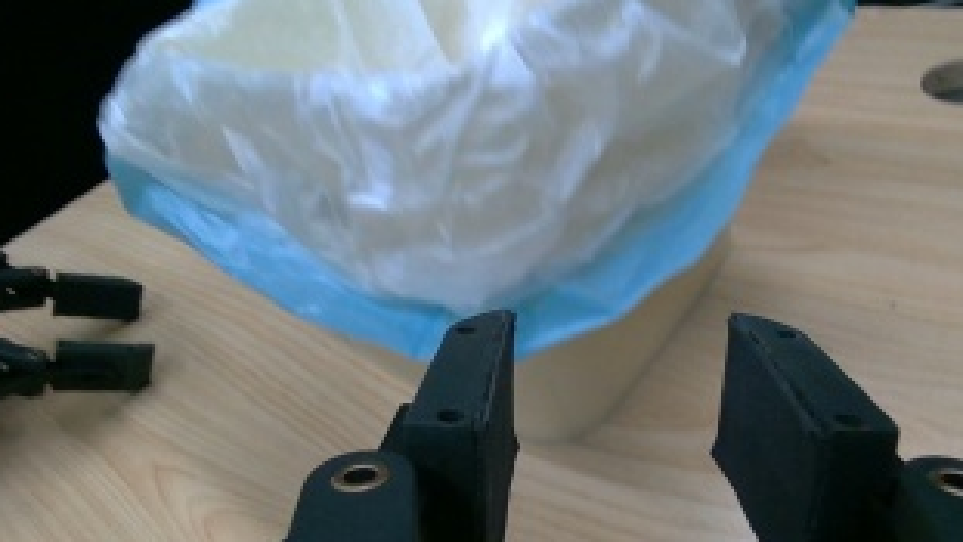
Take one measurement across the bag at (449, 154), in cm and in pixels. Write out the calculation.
Real size ≈ 20.0 cm
Edge pixels: (109, 154), (757, 154)
Apparent size = 757 − 109 = 648 px
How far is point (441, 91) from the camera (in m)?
0.143
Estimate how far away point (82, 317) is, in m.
0.387
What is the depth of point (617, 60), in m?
0.153
